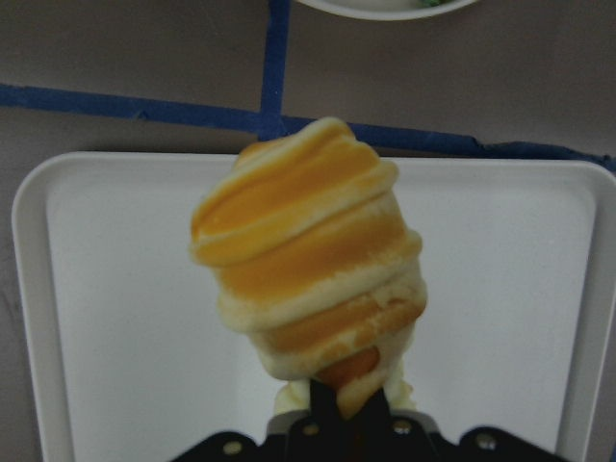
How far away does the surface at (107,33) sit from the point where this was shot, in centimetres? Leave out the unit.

20.2

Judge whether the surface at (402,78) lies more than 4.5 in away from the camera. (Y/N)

Y

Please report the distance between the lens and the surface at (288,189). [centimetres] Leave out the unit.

12.0

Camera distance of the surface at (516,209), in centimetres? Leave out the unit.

23.7

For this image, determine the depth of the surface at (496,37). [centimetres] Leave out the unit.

21.7

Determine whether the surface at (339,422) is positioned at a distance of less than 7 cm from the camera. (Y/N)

N

